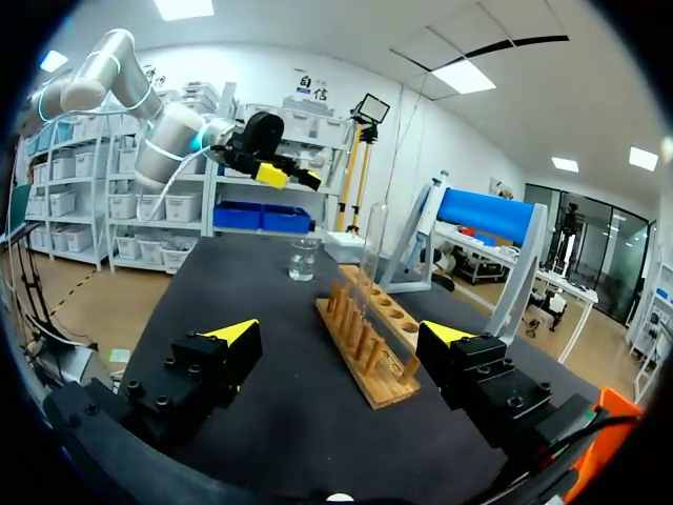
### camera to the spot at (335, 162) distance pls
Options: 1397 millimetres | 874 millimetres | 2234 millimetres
2234 millimetres

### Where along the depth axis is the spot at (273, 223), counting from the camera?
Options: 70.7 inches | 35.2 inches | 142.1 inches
70.7 inches

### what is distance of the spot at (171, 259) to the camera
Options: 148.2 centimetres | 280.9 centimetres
148.2 centimetres

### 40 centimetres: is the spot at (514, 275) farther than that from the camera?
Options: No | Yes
No

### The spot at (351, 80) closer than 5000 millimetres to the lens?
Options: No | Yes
Yes

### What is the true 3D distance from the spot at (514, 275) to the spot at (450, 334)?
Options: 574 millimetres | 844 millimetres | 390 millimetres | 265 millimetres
265 millimetres

